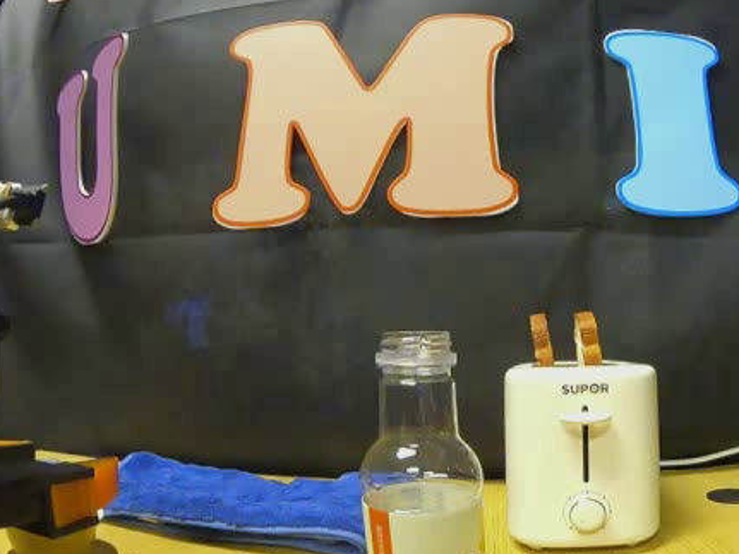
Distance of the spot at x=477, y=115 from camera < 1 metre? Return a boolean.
True
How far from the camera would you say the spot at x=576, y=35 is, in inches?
27.2 inches.
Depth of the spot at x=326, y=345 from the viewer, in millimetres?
696 millimetres.
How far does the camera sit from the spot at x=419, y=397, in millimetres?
275 millimetres.
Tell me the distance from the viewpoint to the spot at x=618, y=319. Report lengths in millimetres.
623 millimetres.
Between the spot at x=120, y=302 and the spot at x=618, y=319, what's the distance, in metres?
0.680 metres.
